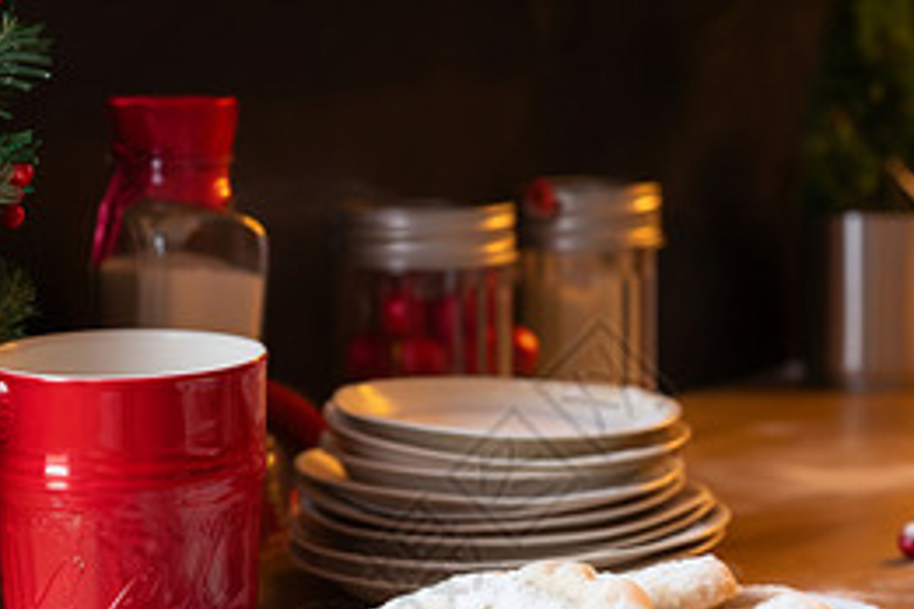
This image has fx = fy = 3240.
In the actual world, the red ceramic canister located at (124, 498) is how far from the glass jar with lid located at (176, 222)? Answer: ~0.27 m
is the glass jar with lid located at (176, 222) thinner than 0.05 m across
(Y/N) Answer: N
